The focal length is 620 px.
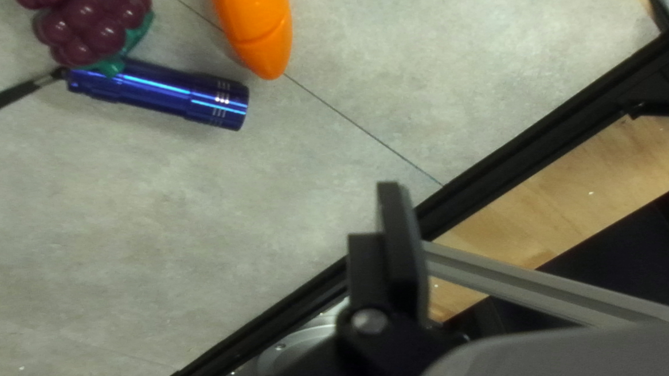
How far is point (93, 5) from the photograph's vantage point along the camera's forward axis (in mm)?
256

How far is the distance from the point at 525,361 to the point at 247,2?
0.229 m

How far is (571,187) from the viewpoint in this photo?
44.3 centimetres

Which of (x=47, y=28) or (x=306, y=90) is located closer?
(x=47, y=28)

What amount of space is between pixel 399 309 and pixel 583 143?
1.015 feet

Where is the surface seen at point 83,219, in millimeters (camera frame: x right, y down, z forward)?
(-161, 21, 405)

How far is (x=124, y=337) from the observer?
51.0 cm

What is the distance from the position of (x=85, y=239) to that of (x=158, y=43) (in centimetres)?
16.7

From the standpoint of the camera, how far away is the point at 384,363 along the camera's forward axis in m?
0.097

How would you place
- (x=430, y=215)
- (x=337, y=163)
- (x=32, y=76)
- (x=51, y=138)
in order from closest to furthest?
(x=32, y=76), (x=51, y=138), (x=337, y=163), (x=430, y=215)

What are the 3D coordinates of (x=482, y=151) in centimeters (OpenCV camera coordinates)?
(9.7, -2.4, 40.2)

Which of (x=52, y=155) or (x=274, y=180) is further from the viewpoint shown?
(x=274, y=180)

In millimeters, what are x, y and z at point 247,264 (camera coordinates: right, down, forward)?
(-64, 57, 459)

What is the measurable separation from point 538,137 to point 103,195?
0.275m

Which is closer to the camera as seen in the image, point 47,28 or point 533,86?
point 47,28

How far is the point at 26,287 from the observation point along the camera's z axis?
1.469 feet

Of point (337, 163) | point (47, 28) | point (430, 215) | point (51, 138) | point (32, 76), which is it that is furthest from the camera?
point (430, 215)

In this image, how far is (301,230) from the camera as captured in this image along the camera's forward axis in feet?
1.438

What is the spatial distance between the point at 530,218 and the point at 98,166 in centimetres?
30.5

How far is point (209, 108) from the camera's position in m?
0.323

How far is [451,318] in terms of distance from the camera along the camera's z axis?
0.577m

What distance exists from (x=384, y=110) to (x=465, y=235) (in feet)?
0.488

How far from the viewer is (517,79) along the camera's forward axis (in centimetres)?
36.1
